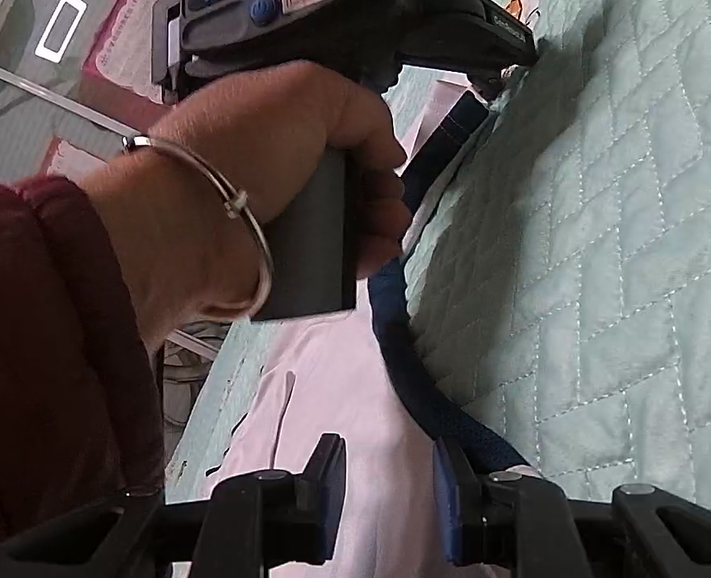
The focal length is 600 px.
range to pixel column 30, row 120 - 85 inches
depth reading for pixel column 130, row 233 - 6 inches
3D distance between pixel column 30, row 120 and pixel column 708, row 128 - 101 inches
pixel column 616, row 74 distance from lens - 7 inches
distance from camera to pixel column 708, row 128 - 5 inches
